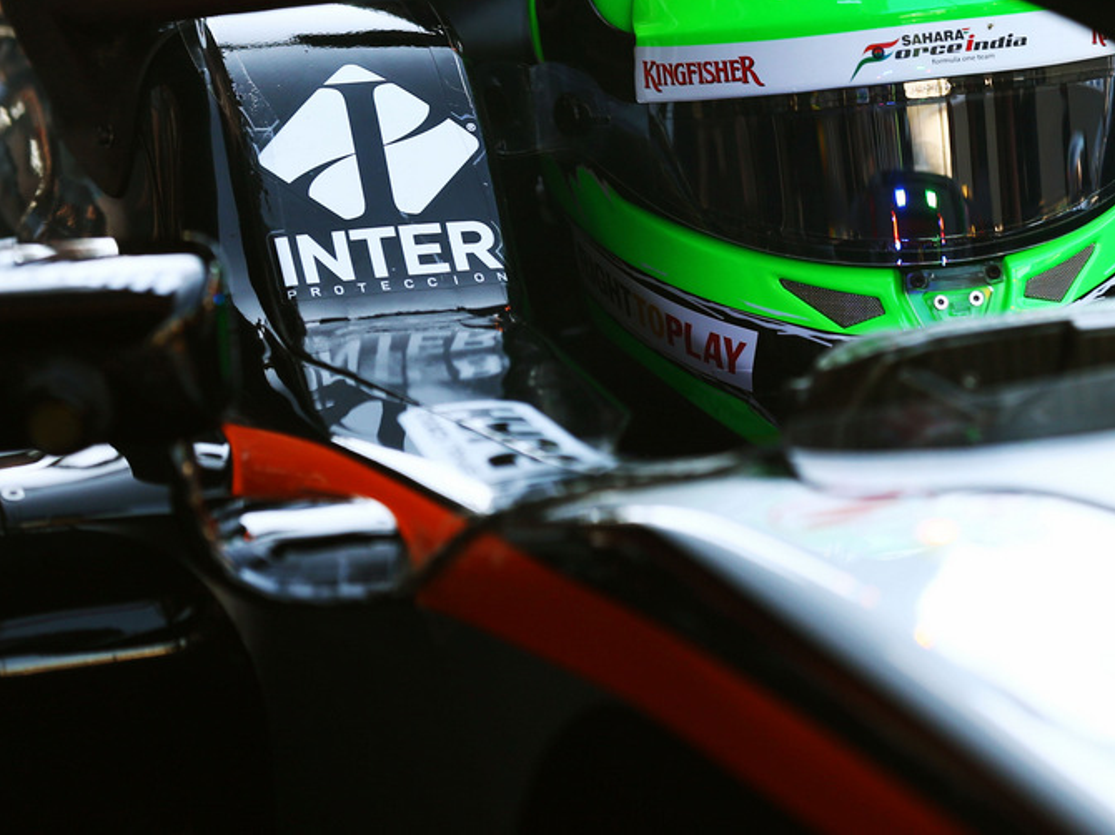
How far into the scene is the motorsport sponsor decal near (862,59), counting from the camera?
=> ~1.2 m.
